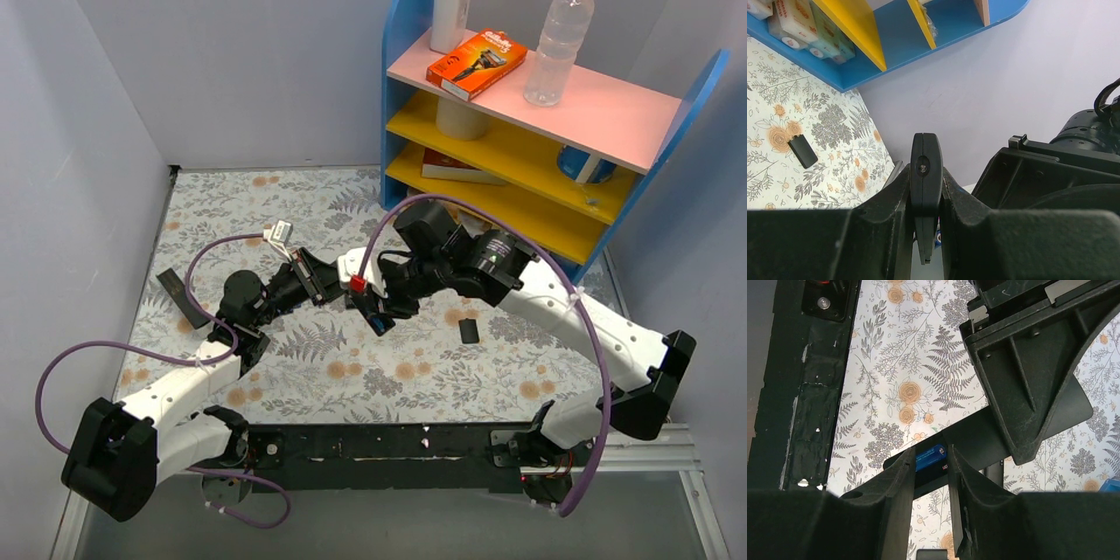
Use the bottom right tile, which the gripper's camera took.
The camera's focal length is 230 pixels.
In gripper-forward terms, how far away is the remote control seen at (980, 440) from the tips? No need to be exact.
1 cm

Do you need to move left to be aligned with the remote control seen at (980, 440)? (Y/N)
N

